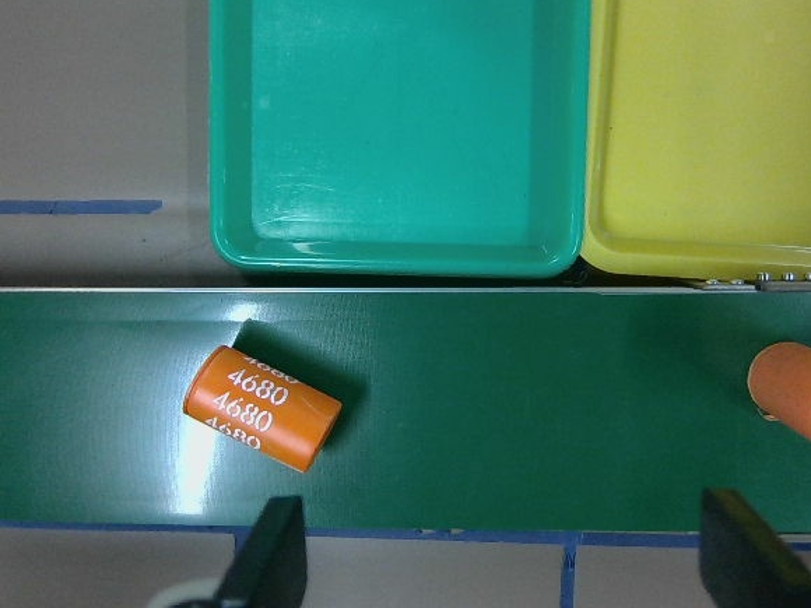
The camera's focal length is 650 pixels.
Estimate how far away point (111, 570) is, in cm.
48.8
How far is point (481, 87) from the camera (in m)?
0.447
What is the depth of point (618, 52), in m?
0.443
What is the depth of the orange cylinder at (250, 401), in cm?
37.5
